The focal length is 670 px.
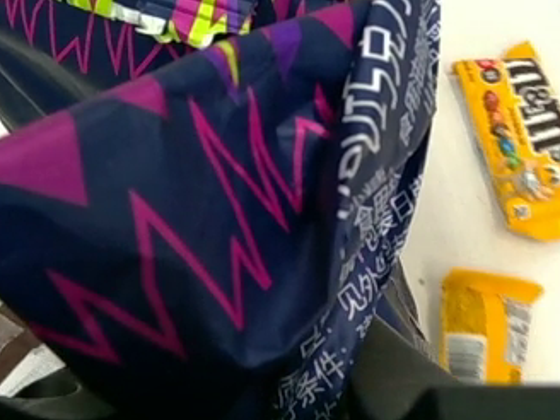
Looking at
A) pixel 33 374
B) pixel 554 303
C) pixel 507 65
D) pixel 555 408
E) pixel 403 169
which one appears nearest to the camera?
pixel 555 408

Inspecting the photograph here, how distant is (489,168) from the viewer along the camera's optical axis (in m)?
0.407

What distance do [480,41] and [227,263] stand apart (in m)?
0.426

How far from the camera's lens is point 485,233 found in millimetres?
403

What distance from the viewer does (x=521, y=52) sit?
1.433ft

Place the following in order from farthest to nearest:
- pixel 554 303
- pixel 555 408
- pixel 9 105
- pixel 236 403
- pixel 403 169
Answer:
pixel 554 303
pixel 9 105
pixel 403 169
pixel 236 403
pixel 555 408

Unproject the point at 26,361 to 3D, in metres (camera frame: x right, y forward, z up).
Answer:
(-0.125, 0.335, -0.074)

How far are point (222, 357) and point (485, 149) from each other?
37.2 cm

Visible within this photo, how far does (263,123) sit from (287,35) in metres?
0.011

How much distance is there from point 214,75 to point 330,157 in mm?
17

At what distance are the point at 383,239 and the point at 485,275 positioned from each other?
300 mm

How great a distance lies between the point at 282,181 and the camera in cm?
7.3

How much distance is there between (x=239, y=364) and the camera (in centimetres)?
6.6

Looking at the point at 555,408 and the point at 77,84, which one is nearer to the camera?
the point at 555,408

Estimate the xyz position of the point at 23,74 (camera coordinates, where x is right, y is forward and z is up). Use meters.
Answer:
(-0.041, 0.108, 0.022)

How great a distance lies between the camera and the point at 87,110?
0.190 feet

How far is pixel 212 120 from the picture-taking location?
6.7 cm

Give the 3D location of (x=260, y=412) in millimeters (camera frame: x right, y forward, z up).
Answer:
(-2, 74, -22)

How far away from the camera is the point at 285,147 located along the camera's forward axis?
73 mm

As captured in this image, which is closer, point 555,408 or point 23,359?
point 555,408

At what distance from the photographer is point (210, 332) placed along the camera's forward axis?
0.064m
